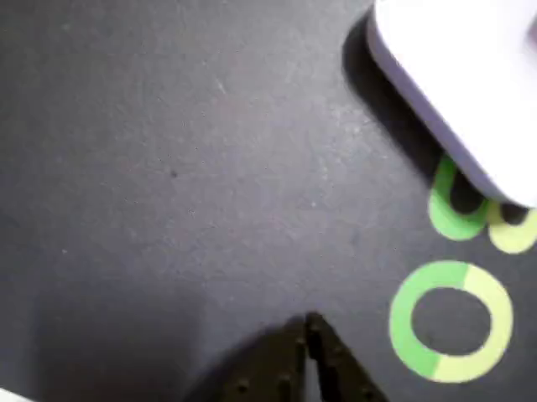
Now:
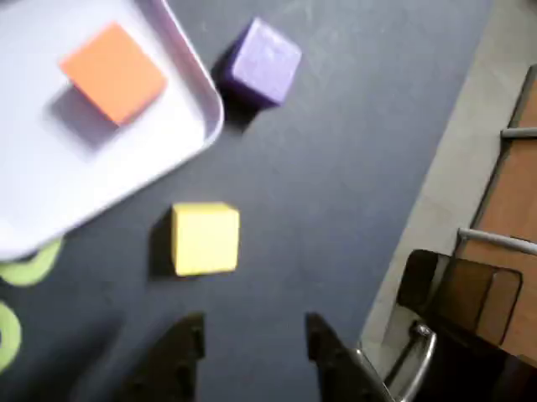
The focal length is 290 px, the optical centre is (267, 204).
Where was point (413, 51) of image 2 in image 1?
out of view
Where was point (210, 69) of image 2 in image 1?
out of view
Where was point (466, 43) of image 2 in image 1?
out of view
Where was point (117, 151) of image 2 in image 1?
out of view
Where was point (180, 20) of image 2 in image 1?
out of view
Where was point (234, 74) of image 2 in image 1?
out of view
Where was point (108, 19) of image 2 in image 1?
out of view
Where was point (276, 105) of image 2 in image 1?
out of view
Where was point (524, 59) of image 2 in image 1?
out of view
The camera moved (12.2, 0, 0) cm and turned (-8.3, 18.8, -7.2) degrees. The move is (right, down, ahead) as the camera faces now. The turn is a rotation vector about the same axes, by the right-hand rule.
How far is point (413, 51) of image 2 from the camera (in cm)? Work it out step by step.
Same point in image 1: out of view, so can't triangulate
Estimated depth ~ 15.6 cm
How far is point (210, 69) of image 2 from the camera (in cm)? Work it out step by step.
Same point in image 1: out of view, so can't triangulate
Estimated depth ~ 12.1 cm
